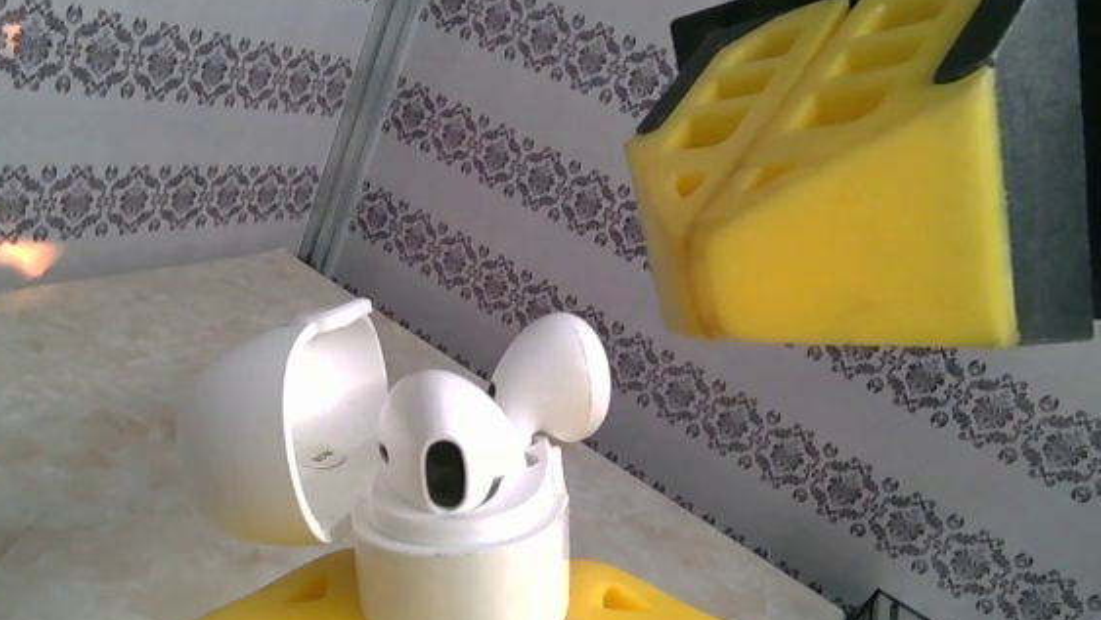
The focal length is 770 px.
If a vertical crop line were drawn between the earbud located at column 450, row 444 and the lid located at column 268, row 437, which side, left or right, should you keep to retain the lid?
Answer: left
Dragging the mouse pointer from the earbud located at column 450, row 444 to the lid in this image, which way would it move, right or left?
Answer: left
